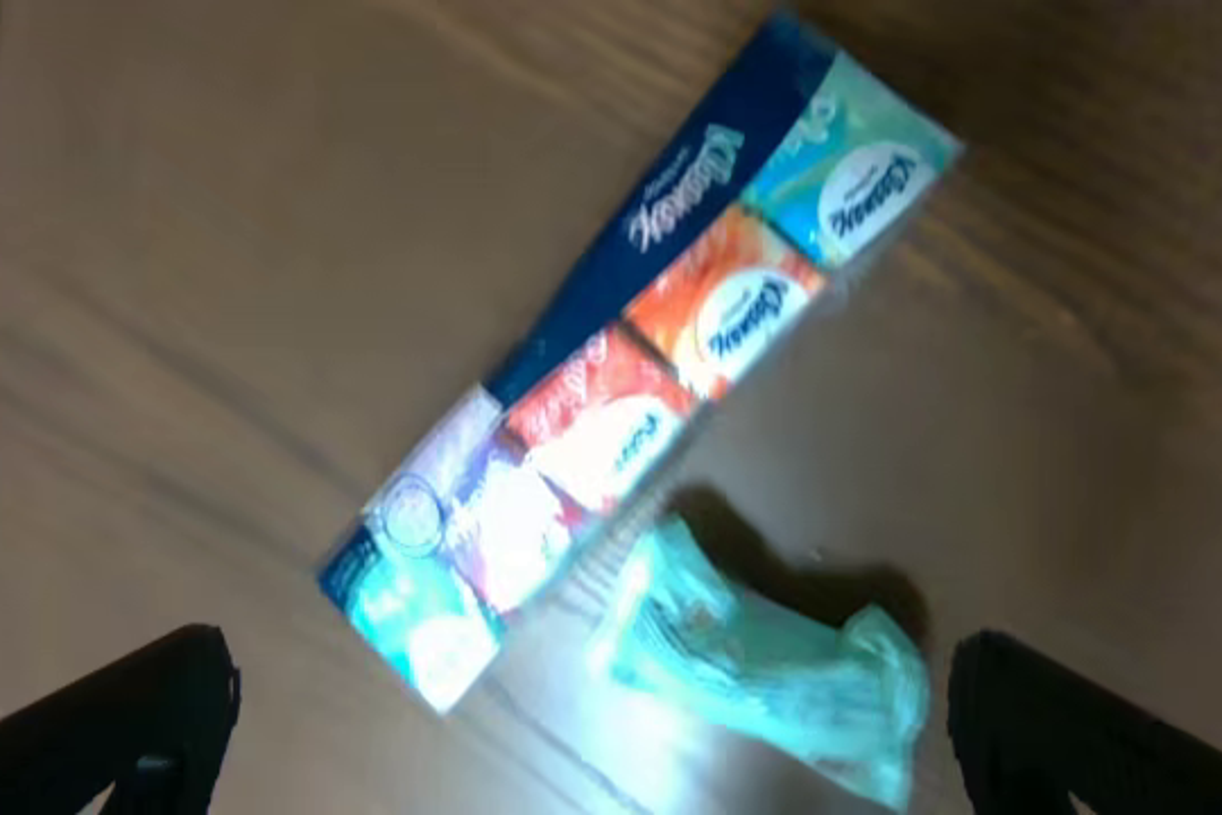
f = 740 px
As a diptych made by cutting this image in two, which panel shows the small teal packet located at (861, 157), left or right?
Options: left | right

right

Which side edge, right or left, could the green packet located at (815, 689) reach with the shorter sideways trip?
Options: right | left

right

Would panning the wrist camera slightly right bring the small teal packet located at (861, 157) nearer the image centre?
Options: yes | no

yes

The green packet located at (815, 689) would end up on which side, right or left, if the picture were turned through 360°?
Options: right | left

right

